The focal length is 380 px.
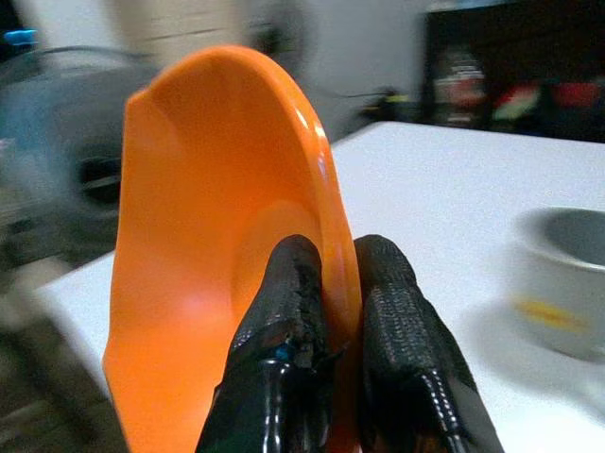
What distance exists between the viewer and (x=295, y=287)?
69 mm

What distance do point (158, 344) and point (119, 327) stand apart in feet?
0.08

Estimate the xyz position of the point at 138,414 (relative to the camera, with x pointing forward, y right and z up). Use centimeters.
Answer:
(17.4, -7.5, -8.8)

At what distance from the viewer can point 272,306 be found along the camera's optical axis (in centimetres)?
6.6

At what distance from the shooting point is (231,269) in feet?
0.59

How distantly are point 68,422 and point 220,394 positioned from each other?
3.721 feet

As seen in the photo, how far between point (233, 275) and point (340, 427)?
0.391 feet

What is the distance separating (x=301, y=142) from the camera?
0.254ft

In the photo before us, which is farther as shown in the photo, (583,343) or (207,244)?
(583,343)

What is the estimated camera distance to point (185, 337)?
0.19 m

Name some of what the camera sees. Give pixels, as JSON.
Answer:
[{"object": "grey mug", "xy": [567, 284]}]

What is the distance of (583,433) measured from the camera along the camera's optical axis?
0.791 feet

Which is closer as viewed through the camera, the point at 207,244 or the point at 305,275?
the point at 305,275

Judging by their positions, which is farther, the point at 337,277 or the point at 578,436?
the point at 578,436

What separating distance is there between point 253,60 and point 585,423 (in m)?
0.30

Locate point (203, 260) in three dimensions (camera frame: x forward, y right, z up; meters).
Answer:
(0.185, -0.048, -0.019)

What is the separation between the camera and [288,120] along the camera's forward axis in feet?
0.28

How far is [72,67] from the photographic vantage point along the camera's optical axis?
2.840ft
